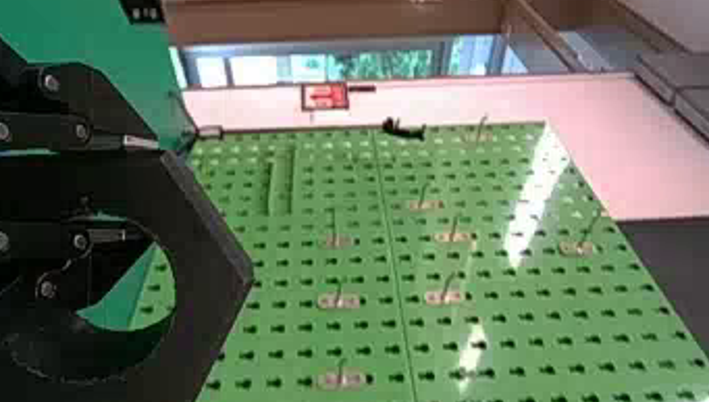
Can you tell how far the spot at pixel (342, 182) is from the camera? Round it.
109 centimetres, roughly.
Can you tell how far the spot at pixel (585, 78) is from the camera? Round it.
165 centimetres, roughly.
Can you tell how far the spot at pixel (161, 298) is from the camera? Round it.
84 centimetres, roughly.
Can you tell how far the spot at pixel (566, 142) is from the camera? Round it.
134 centimetres, roughly.
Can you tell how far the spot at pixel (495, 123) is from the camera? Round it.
128 centimetres, roughly.
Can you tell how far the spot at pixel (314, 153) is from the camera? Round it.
118 centimetres, roughly.
